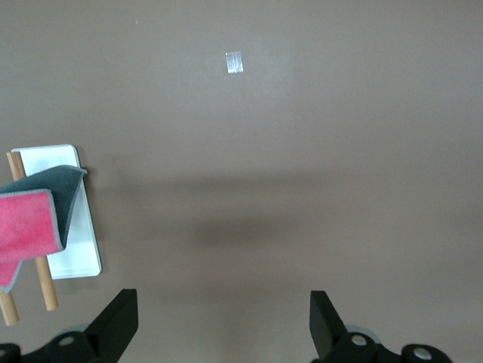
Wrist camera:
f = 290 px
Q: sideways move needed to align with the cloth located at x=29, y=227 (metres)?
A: left 0.283 m
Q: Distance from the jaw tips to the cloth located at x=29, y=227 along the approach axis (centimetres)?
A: 23.0 cm
